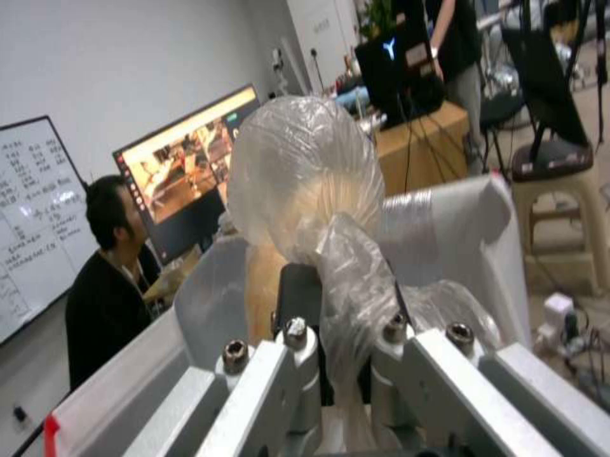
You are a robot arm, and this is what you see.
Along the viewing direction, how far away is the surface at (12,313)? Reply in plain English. The surface at (12,313) is at a depth of 5.9 feet.
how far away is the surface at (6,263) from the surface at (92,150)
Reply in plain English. The actual distance between the surface at (92,150) and the surface at (6,263) is close to 3.2 feet.
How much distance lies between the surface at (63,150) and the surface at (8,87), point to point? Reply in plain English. In the real scene, the surface at (63,150) and the surface at (8,87) are separated by 1.4 feet, point to point.
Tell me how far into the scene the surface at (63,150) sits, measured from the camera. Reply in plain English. Measured from the camera, the surface at (63,150) is 7.3 feet away.
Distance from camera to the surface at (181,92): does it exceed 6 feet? Yep
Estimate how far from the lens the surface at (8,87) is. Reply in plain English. The surface at (8,87) lies at roughly 6.9 feet from the camera.
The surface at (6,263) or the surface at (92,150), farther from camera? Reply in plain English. Comparing the surface at (92,150) and the surface at (6,263), the more distant object is the surface at (92,150).
